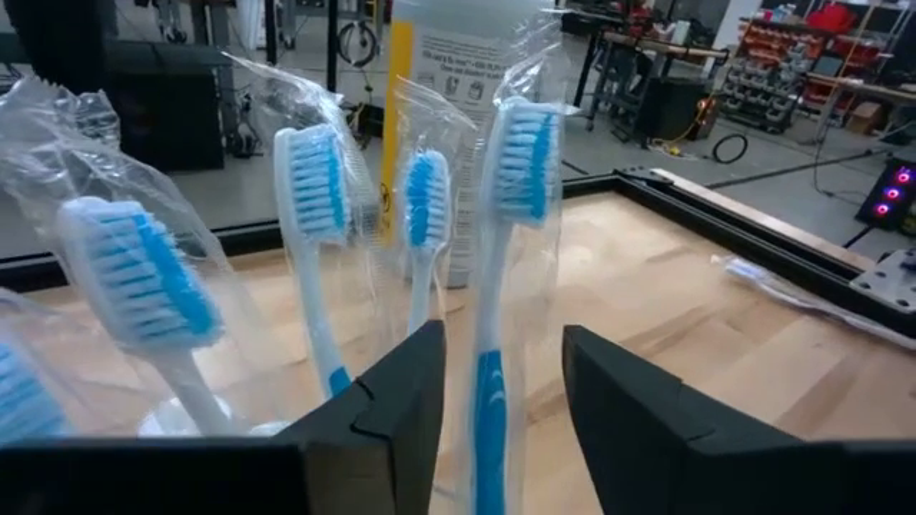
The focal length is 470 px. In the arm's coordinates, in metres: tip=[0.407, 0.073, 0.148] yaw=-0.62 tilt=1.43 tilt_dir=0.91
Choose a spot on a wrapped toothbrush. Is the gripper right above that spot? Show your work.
Wrapped toothbrush: at (510, 215)
Where the gripper would land: (494, 370)
Error right in the picture ≈ -0.005 m (measured in the arm's xy plane; from this camera angle, the point appears right of the landing spot)
Error up in the picture ≈ 0.015 m
Picture right, in the arm's axes = (cos(yaw), sin(yaw)) = (cos(-0.62), sin(-0.62)) = (0.814, -0.581)
Picture up, in the arm's axes = (-sin(yaw), cos(yaw)) = (0.581, 0.814)
Move = error right × picture right + error up × picture up = -0.005 × (0.814, -0.581) + 0.015 × (0.581, 0.814) = (0.005, 0.015) m
New position = tip + move = (0.407, 0.073) + (0.005, 0.015) = (0.412, 0.088) m
Distance to move = √(0.005² + 0.015²) = 0.016 m
Lined up (within 0.02 m)? 0.016 < 0.02, so yes
